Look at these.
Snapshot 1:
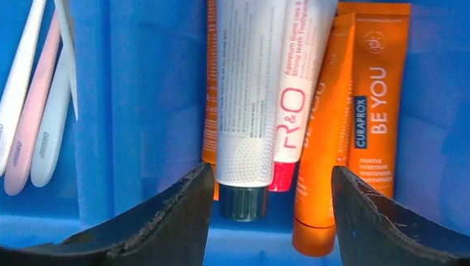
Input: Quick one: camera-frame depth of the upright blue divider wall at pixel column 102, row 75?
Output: Around 13.0 centimetres.
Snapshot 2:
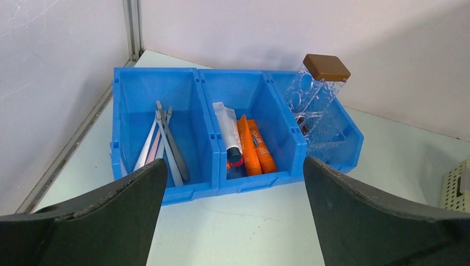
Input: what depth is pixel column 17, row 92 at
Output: Around 33.5 centimetres.
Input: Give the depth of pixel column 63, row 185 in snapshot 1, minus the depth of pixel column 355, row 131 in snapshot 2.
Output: -22.3 centimetres.
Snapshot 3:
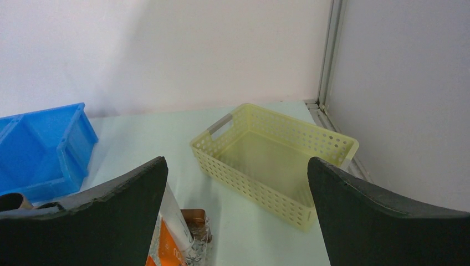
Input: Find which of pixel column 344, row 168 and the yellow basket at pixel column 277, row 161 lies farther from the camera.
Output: The yellow basket at pixel column 277, row 161.
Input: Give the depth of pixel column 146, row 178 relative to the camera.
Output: Around 11.6 centimetres.
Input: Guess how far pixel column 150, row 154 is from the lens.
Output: Around 60.4 centimetres.
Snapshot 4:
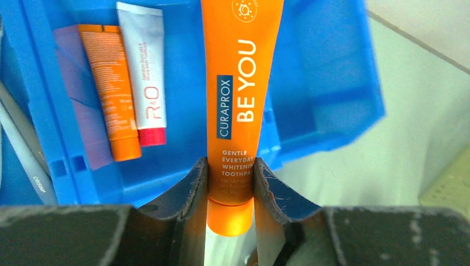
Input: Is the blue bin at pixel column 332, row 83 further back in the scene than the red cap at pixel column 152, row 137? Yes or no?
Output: Yes.
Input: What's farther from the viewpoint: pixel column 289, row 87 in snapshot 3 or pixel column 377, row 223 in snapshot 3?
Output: Pixel column 289, row 87 in snapshot 3.
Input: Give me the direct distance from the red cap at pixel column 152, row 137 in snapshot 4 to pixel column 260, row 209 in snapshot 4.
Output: Around 19.7 centimetres.
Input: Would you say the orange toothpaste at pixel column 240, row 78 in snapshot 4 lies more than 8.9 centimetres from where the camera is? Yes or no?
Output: Yes.
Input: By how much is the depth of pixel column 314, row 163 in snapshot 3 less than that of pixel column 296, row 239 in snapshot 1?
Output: 8.7 centimetres.
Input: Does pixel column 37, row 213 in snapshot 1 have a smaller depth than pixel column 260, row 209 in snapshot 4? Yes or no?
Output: No.
